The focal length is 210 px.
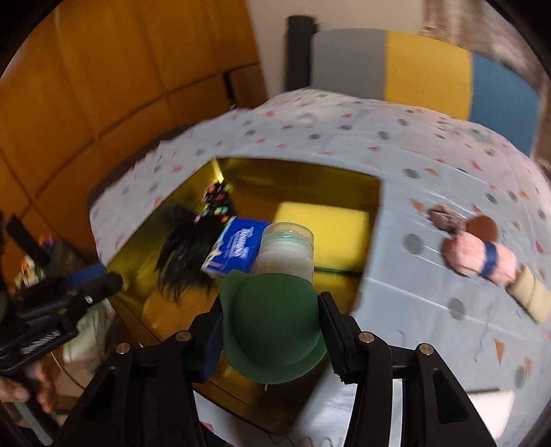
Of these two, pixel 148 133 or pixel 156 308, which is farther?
pixel 148 133

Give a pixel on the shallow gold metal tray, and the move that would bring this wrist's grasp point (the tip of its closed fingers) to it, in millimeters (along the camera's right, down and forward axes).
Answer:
(302, 178), offset (39, -123, 159)

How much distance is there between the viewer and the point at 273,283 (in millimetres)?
107

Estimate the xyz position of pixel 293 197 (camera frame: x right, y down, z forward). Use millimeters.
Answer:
(28, -62, 302)

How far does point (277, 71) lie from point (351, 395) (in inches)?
63.59

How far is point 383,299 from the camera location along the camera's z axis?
0.188 metres

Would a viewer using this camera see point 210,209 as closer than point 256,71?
Yes

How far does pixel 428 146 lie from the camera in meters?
0.381

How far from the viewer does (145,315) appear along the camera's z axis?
0.713 ft

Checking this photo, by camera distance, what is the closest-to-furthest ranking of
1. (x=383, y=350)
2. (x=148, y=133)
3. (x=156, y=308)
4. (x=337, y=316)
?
(x=383, y=350) < (x=337, y=316) < (x=156, y=308) < (x=148, y=133)

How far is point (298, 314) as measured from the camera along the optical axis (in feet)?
0.331

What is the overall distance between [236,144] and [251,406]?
49.9 cm

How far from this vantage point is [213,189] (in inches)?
11.31

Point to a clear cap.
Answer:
(290, 236)

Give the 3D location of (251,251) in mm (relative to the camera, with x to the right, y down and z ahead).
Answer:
(-22, 11, 210)

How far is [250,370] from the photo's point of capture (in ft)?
0.317

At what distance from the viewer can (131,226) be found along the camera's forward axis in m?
0.342

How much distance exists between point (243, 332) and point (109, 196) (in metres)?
0.629

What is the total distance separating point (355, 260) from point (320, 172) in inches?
5.26
